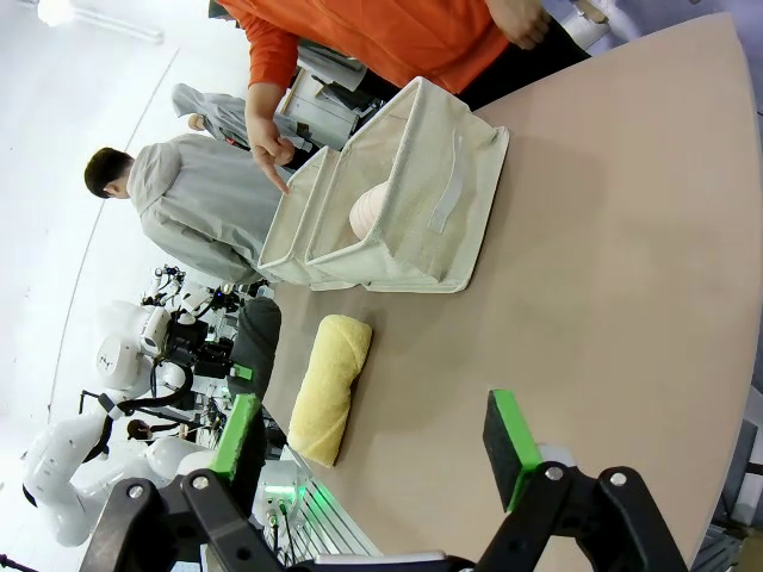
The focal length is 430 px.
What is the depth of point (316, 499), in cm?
94.0
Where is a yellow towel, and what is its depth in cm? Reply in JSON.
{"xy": [342, 340], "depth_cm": 60.7}
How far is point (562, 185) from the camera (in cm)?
39.1
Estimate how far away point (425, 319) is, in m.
0.533
